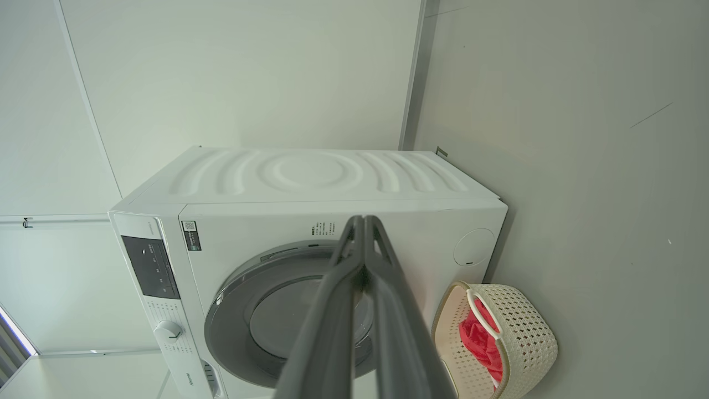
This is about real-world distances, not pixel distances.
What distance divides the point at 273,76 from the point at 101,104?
0.435m

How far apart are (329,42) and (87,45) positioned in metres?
0.542

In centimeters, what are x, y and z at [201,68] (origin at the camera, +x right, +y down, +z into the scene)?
(-34.3, -29.7, 61.9)

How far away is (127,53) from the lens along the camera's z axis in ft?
1.952

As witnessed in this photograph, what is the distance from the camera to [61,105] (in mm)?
628

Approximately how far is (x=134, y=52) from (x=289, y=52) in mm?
347

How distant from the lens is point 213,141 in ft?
2.330

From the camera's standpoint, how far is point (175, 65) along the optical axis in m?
0.622

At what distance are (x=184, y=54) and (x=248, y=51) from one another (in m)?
0.145

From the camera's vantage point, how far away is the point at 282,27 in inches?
23.87

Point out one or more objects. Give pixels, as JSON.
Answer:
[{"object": "machine", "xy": [310, 183]}]

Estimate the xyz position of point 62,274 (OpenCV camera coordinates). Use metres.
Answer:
(-0.894, 0.236, 0.806)

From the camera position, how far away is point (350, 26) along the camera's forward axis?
62.8 centimetres

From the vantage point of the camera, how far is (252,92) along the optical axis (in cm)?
65.7

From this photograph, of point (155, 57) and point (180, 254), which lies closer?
point (180, 254)

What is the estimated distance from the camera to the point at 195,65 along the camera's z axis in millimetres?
612

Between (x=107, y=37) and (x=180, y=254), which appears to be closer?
(x=180, y=254)

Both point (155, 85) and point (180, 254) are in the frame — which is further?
point (155, 85)
